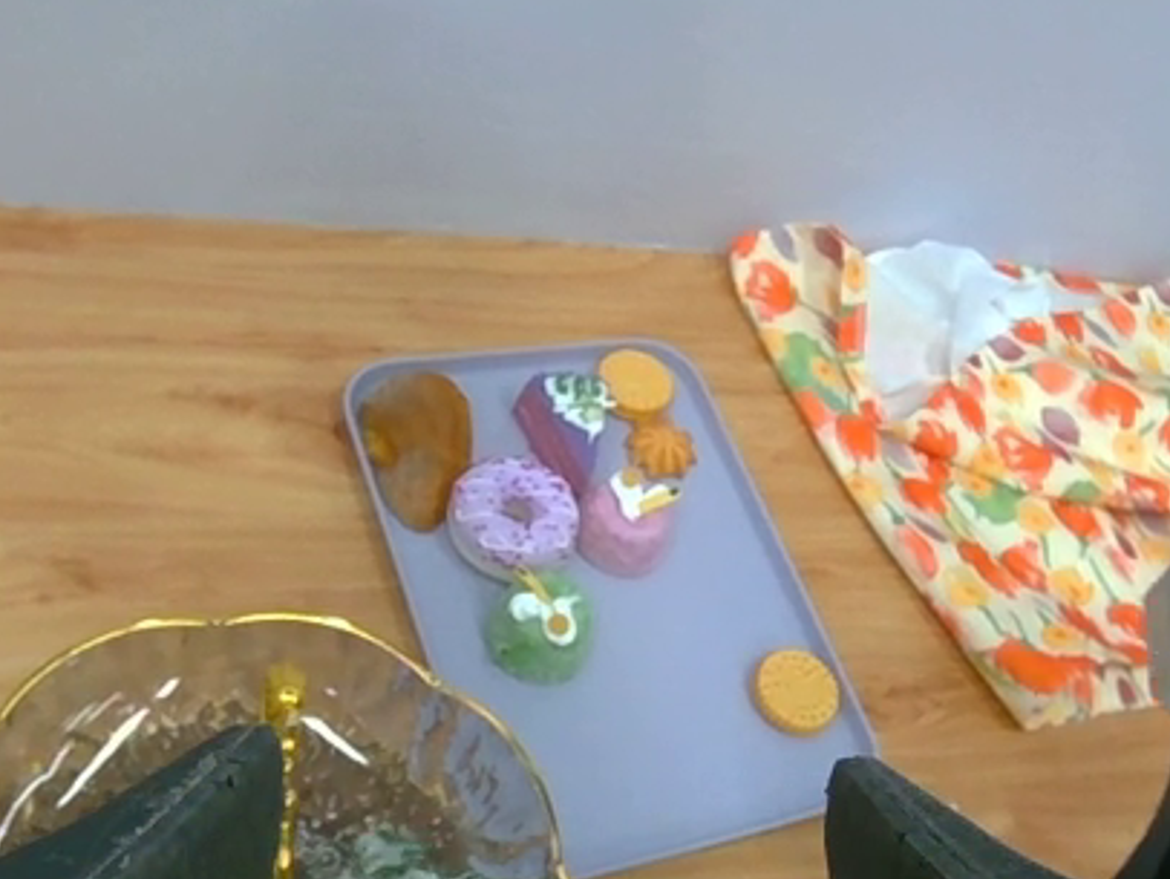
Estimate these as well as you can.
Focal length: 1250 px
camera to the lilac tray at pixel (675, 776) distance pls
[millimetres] Roughly 621mm.
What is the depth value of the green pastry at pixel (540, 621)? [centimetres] Approximately 60.4cm.
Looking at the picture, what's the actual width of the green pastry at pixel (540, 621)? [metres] Approximately 0.052m.
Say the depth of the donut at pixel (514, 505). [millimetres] The camera is 647mm from the donut at pixel (514, 505).
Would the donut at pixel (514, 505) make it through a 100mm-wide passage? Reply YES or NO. YES
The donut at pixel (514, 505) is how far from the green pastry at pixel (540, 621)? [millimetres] Roughly 75mm.
